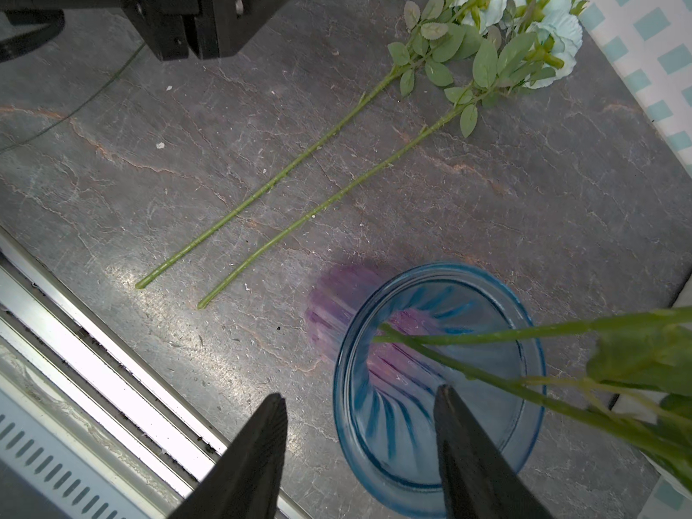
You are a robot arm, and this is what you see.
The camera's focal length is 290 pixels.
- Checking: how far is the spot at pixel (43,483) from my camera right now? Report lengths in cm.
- I'd estimate 28.7 centimetres.
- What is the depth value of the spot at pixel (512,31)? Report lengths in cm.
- The camera is 38.9 centimetres from the spot at pixel (512,31).
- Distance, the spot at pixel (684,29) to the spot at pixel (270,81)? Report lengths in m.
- Around 0.573 metres, point to point.
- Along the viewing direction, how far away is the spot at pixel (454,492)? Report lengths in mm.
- I'd say 82 millimetres.
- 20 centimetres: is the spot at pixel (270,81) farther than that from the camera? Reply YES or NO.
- YES
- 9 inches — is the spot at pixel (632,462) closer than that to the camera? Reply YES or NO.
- NO
